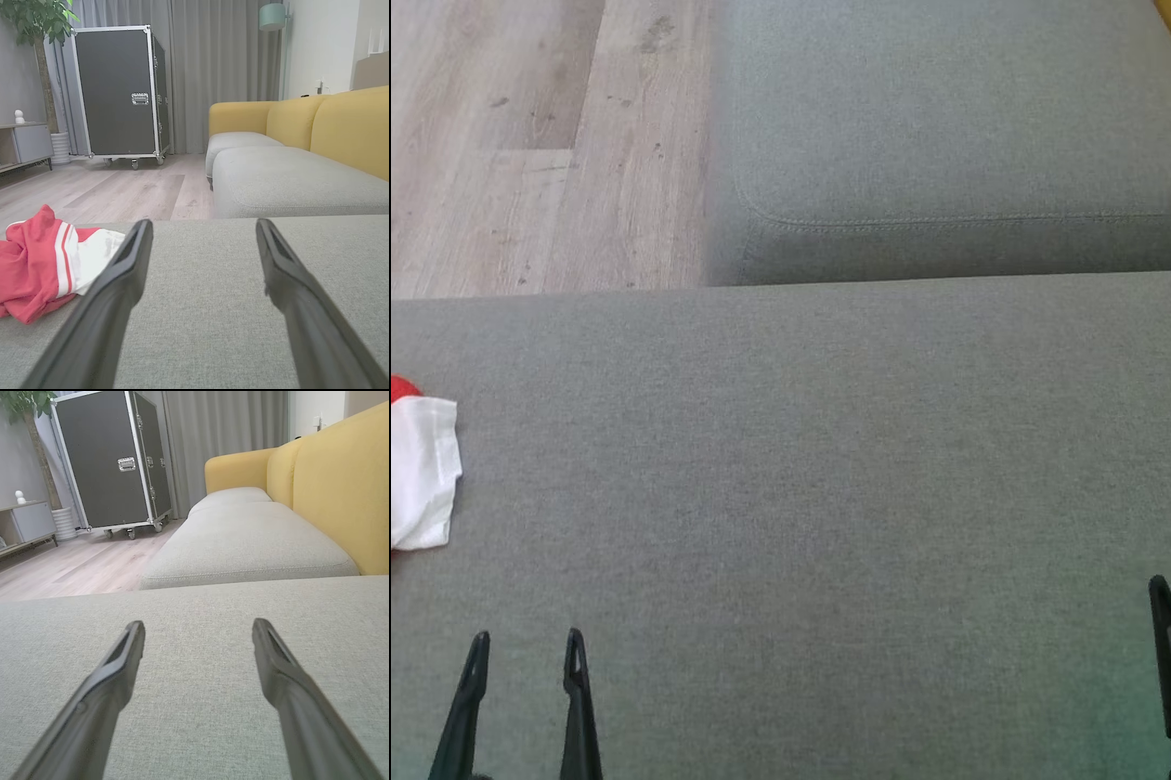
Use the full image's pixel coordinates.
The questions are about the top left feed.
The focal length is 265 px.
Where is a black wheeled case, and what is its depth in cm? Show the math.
Position in the image: (121, 91)
Endpoints: (116, 26), (126, 158)
Apparent size = sqrt((126 - 116)^2 + (158 - 26)^2) = 132 px
True size: about 116.9 cm
Distance = focal length * true size / apparent size = 265 * 116.9 / 132 = 234.7 cm
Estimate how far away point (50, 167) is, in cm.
280.2
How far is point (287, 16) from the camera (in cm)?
303.6
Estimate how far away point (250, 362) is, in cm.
21.6
